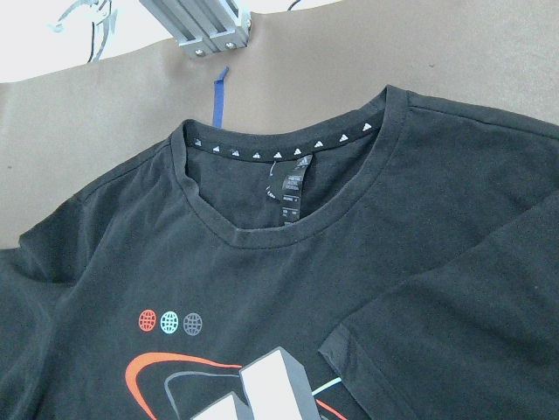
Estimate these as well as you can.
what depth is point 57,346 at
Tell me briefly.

Somewhere near 359 mm.

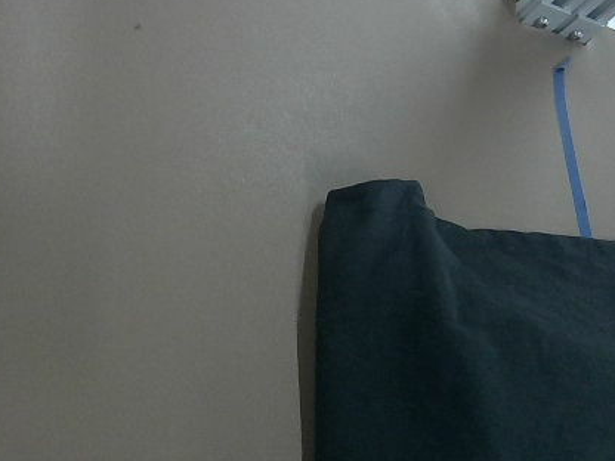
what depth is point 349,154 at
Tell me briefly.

Somewhere near 363 mm.

